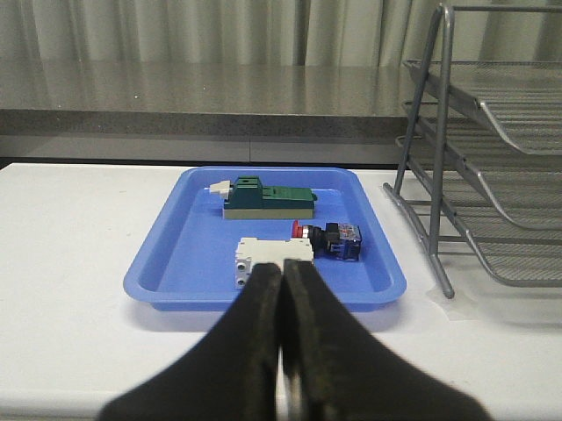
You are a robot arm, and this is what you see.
Tell me how far into the scene the blue tray seen at [166, 263] sits, measured from the camera. Roughly is fine.
Answer:
approx. 457 mm
Let me know the depth of the spot at [296, 12]. Roughly is fine.
Answer:
approx. 1136 mm
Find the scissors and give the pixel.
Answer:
can't see any scissors
How much farther from the viewer is the spot at [372, 244] than the spot at [410, 376]? Roughly is fine.
Answer:
approx. 403 mm
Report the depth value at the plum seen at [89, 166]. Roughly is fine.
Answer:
not found
